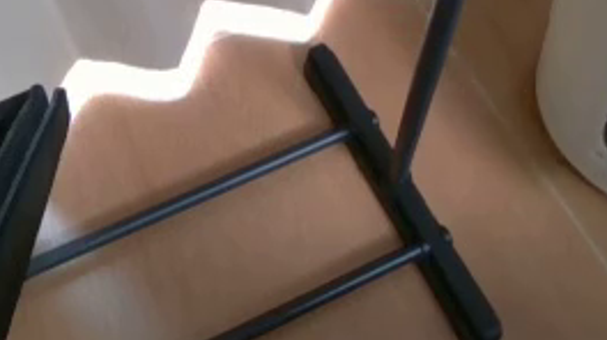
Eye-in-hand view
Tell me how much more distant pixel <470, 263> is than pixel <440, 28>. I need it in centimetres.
25.4 centimeters
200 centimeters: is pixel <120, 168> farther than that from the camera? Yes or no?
No
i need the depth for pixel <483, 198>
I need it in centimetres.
88.9 centimeters
